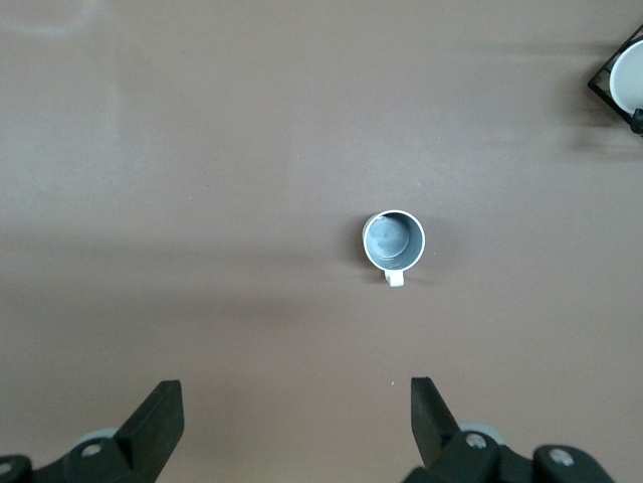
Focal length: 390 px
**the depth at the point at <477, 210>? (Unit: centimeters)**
The point at <477, 210> sits about 61.3 centimeters away.

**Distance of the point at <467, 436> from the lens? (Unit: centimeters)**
10.9 centimeters from the camera.

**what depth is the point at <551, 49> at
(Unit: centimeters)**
Somewhere near 58.0 centimeters.

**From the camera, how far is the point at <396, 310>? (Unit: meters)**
0.637 meters.

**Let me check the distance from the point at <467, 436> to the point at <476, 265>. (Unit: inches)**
That's roughly 21.7 inches.

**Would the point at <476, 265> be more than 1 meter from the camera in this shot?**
No

